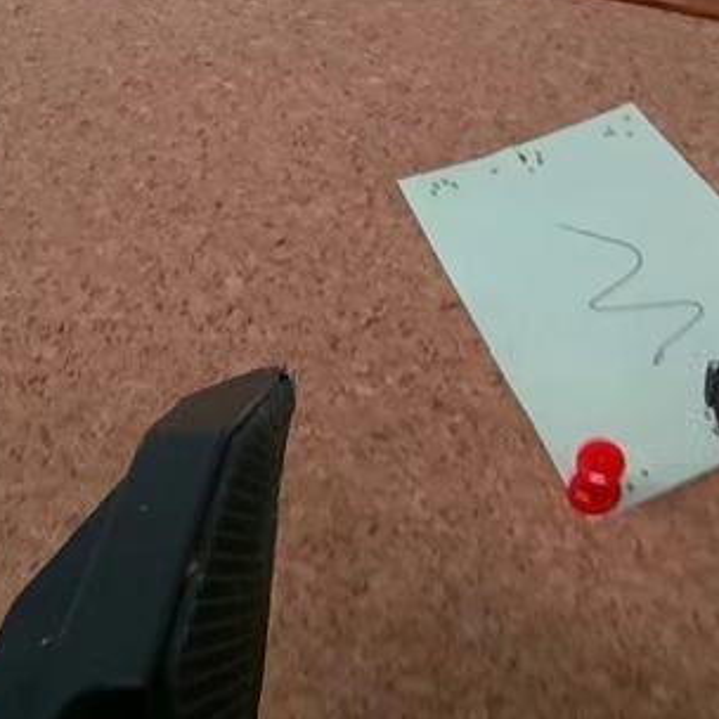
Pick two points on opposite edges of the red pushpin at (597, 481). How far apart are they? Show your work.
True span ≈ 1.1 cm
Edges: (589, 514), (608, 441)
Apparent span = √((608 − 589)² + (514 − 441)²) = 75 px
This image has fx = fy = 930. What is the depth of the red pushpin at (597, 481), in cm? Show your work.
Depth = focal length × true span ÷ apparent span = 930 × 1.1 ÷ 75 = 13.6 cm
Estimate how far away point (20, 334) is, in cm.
15.7
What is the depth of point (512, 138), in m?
0.188
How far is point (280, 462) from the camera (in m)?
0.107
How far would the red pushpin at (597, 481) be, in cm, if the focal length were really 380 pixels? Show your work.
Depth = focal length × true span ÷ apparent span = 380 × 1.1 ÷ 75 = 5.6 cm
